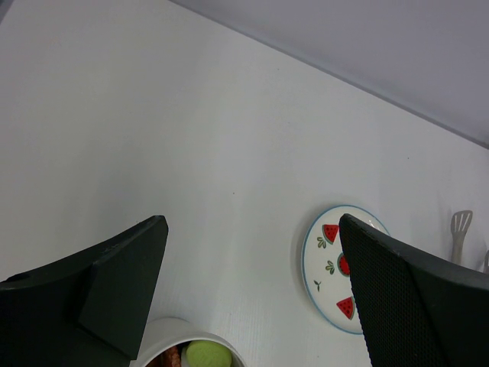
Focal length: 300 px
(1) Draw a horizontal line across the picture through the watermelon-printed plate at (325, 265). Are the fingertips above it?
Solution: yes
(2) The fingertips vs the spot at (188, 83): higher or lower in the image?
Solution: lower
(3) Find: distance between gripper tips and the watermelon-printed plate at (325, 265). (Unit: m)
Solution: 0.368
